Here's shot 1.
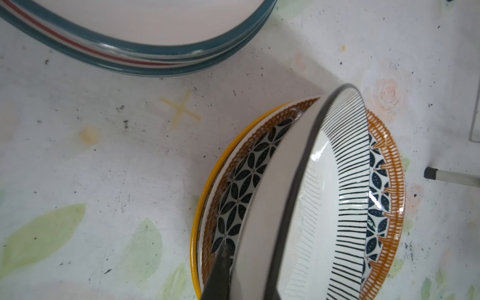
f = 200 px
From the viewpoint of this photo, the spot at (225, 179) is 131 millimetres away.
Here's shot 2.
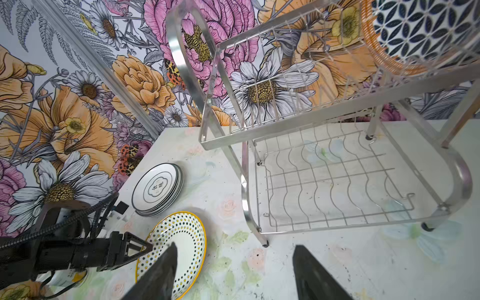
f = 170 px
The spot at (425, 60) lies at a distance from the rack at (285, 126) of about 177 millimetres.
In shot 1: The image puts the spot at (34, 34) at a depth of 96 millimetres.
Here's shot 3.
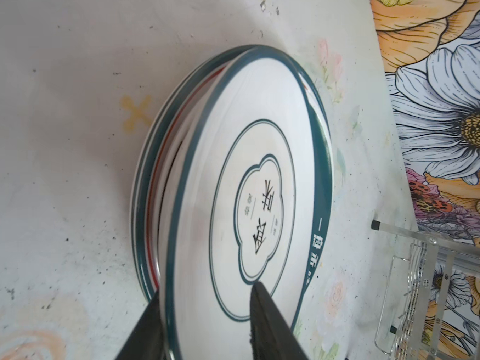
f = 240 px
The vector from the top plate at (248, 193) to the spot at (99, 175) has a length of 92 millimetres.
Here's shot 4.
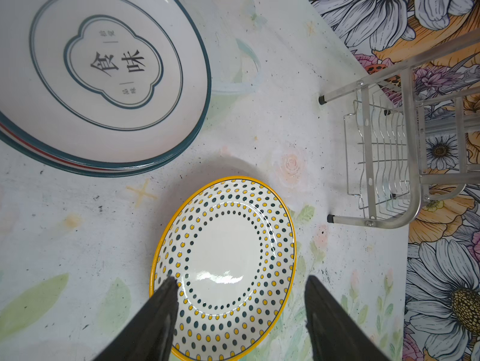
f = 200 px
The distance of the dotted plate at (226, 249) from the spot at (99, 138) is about 194 millimetres.
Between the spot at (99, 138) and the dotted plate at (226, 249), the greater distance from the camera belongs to the dotted plate at (226, 249).
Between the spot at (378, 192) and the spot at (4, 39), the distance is 688 millimetres.
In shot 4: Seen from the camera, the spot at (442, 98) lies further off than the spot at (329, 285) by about 100 millimetres.
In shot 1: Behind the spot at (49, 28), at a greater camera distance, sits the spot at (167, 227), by 75 millimetres.
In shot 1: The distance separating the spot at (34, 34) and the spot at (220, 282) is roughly 138 millimetres.
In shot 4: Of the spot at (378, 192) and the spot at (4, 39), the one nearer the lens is the spot at (4, 39).
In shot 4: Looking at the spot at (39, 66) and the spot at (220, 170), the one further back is the spot at (220, 170).
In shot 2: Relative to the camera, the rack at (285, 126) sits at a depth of 144 millimetres.
